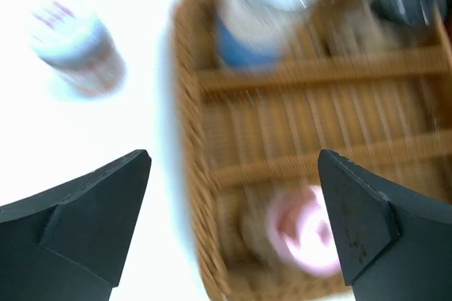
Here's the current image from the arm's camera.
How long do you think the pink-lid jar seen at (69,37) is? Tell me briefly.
I'd guess 3.8 in.
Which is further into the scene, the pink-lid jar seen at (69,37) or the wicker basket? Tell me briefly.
I'd go with the wicker basket.
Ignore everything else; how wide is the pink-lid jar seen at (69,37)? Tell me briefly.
Just about 2.1 in.
